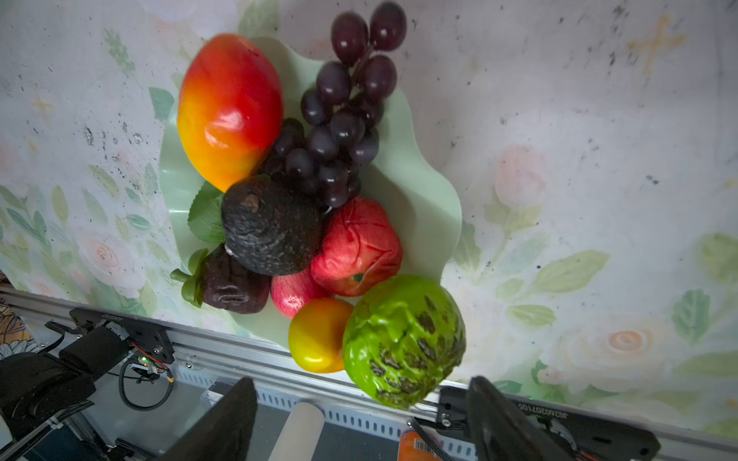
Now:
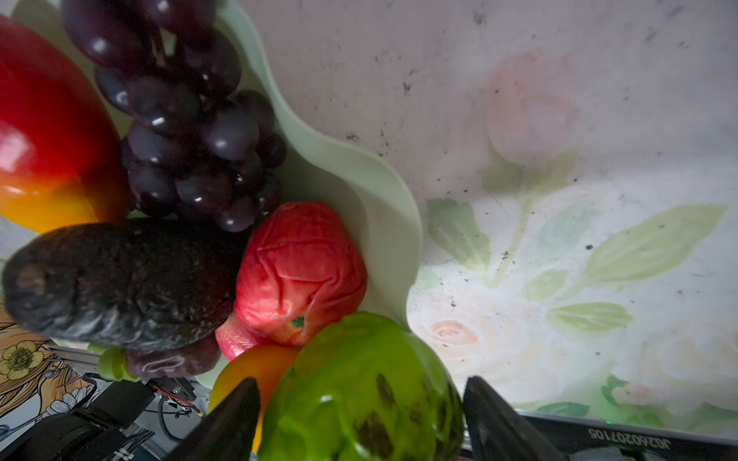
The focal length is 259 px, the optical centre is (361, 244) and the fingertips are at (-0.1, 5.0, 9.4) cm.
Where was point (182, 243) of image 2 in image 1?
[309, 205]
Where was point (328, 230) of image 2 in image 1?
[386, 221]
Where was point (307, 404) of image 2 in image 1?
[386, 309]
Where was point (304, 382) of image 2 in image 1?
[379, 301]
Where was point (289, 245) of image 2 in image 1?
[367, 223]
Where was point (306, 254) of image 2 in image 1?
[378, 231]
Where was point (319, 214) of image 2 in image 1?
[379, 209]
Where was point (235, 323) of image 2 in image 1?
[303, 274]
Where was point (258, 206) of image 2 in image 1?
[347, 194]
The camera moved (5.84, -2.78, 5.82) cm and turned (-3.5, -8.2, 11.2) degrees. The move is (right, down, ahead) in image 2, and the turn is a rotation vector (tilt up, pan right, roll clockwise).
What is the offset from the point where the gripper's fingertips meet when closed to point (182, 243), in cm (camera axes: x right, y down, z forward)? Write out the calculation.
In image 1: (309, 205)
Lens distortion: small
Corrected for the turn = (309, 205) rotated by (3.5, 8.2, -11.2) degrees = (338, 197)
Shift in x = 338 - 182 = 156 px
Pixels from centre = 338 - 361 = -23 px
Depth = (focal length · move right - pixels from centre · move ahead) / shift = (259 · 5.84 - (-23) · 5.82) / 156 = (1512.56 - (-133.86)) / 156 = 1646.42 / 156 = 10.6 cm
Right of the camera = (x - centre x) · depth / focal length = (182 - 361) · 10.6 / 259 = -7.3 cm
Down from the camera = (y - centre y) · depth / focal length = (243 - 244) · 10.6 / 259 = 0.0 cm
From the fingertips = (right, down, depth) - fingertips = (-7.3, 0.0, 10.6) - (-0.1, 5.0, 9.4) = (-7.2, -5.0, 1.2) cm
Would closing now pinch that exact spot? no
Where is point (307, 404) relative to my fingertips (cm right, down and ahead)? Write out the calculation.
In image 1: (386, 309)
Lens distortion: small
Corrected for the turn = (386, 309) rotated by (3.5, 8.2, -11.2) degrees = (434, 284)
Shift in x = 434 - 307 = 127 px
Pixels from centre = 434 - 361 = 73 px
Depth = (focal length · move right - pixels from centre · move ahead) / shift = (259 · 5.84 - 73 · 5.82) / 127 = (1512.56 - 424.86) / 127 = 1087.7 / 127 = 8.6 cm
Right of the camera ≈ -1.8 cm
Down from the camera ≈ 5.0 cm
From the fingertips = (right, down, depth) - fingertips = (-1.8, 5.0, 8.6) - (-0.1, 5.0, 9.4) = (-1.7, 0.0, -0.8) cm
Would closing now pinch that exact spot? yes
